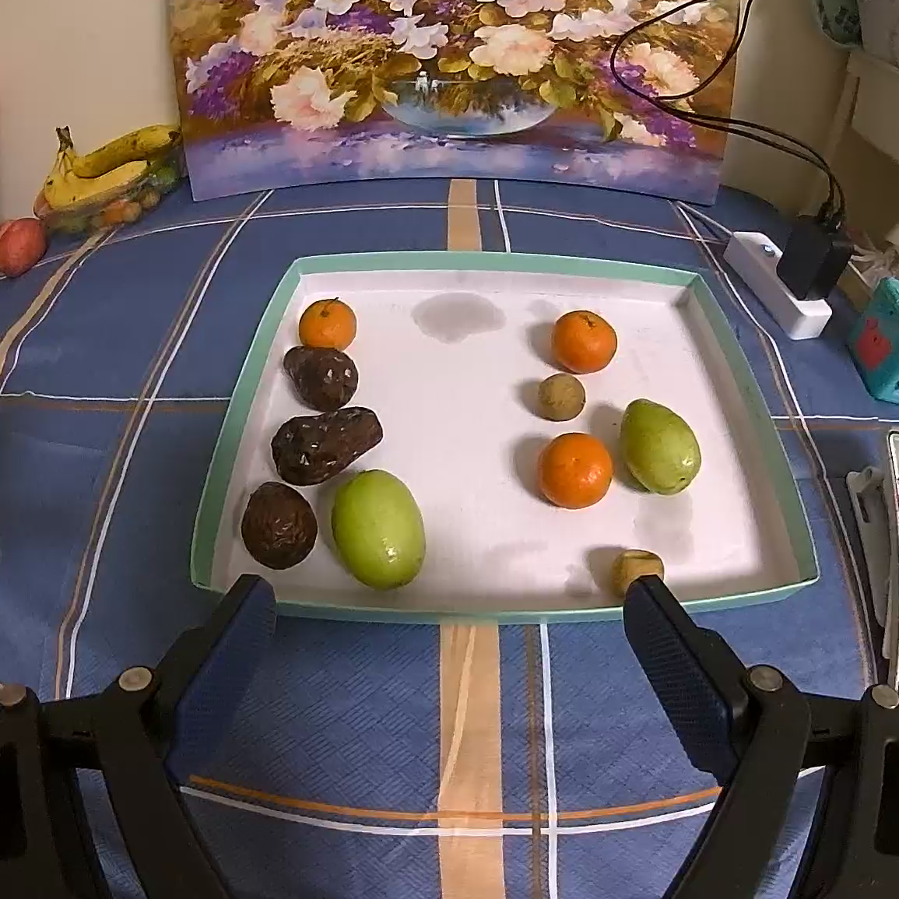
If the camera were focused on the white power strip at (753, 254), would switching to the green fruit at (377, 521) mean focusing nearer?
yes
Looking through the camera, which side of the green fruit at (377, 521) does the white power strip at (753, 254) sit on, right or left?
right
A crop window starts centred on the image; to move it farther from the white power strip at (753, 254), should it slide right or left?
left
